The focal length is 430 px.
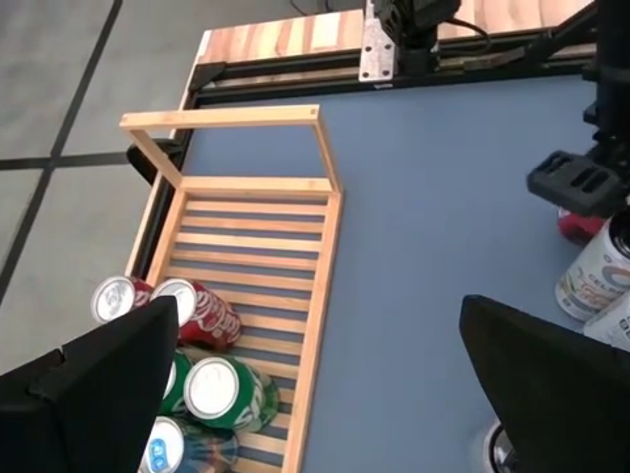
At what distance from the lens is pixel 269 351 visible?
0.507 m

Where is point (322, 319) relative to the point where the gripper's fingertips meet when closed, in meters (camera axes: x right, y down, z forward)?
(0.006, 0.079, 0.397)

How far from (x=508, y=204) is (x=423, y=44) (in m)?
0.252

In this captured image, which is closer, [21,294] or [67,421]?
[67,421]

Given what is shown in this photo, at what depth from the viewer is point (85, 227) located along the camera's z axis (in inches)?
68.77

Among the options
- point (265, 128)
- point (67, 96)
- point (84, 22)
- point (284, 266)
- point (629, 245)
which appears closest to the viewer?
point (629, 245)

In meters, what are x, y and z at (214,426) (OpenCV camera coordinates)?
(-0.092, 0.173, 0.379)

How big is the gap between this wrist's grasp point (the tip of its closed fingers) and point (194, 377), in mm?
315

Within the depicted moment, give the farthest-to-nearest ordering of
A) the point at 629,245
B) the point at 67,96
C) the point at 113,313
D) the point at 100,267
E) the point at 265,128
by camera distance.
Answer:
the point at 67,96 > the point at 100,267 > the point at 265,128 > the point at 113,313 > the point at 629,245

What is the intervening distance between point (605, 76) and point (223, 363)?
1.213 ft

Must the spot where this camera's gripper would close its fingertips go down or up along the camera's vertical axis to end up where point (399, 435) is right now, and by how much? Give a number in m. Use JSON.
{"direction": "down", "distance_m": 0.186}

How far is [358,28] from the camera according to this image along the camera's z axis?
0.741 metres

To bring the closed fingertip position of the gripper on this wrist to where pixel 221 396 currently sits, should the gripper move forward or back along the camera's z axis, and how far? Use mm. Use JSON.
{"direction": "forward", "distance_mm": 263}

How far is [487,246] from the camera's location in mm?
517

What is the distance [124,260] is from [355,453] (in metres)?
1.420

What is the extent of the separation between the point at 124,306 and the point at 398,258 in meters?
0.323

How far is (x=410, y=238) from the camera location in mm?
542

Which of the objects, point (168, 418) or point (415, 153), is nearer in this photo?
point (168, 418)

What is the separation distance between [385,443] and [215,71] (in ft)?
2.121

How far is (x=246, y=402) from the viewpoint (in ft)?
1.268

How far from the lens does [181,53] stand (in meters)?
2.172

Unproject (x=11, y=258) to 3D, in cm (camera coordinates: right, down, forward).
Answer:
(-134.4, 9.6, 176.3)

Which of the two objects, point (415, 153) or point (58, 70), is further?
point (58, 70)

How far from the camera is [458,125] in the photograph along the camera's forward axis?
603 mm

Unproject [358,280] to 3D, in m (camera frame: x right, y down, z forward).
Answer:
(0.053, 0.054, 0.530)

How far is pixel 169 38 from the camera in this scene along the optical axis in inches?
88.56

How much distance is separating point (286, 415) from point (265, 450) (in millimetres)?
42
